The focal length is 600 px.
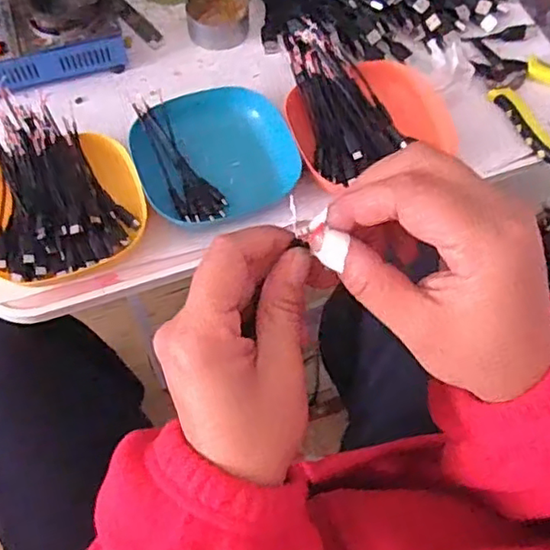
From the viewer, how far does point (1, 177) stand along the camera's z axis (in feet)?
1.672

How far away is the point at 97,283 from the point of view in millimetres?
490

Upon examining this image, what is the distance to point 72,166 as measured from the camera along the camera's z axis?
1.691 ft

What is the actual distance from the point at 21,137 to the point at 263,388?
1.228ft

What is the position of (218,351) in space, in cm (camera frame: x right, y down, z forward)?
(-2.3, 3.2, 24.4)

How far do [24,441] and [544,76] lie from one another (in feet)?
1.921

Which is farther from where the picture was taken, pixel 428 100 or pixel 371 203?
pixel 428 100

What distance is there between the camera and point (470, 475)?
28.9cm

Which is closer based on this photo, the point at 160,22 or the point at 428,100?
the point at 428,100

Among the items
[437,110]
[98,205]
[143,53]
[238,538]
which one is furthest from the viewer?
[143,53]

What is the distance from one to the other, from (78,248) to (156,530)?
0.959ft

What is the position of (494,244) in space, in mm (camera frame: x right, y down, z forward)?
(83, -11, 233)

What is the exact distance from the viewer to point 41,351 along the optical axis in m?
0.524

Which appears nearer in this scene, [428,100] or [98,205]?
[98,205]

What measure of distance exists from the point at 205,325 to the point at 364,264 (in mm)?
72

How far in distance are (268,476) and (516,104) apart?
0.466 meters

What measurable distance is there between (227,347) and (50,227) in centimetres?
29.9

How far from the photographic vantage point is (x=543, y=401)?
0.261 m

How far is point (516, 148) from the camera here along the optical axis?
1.884 feet

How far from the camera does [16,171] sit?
507 millimetres

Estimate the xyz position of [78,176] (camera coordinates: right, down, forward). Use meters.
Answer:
(-0.168, -0.082, 0.513)

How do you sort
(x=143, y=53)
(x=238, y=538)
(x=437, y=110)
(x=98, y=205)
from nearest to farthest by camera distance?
(x=238, y=538)
(x=98, y=205)
(x=437, y=110)
(x=143, y=53)

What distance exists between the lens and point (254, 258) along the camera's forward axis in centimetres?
26.5
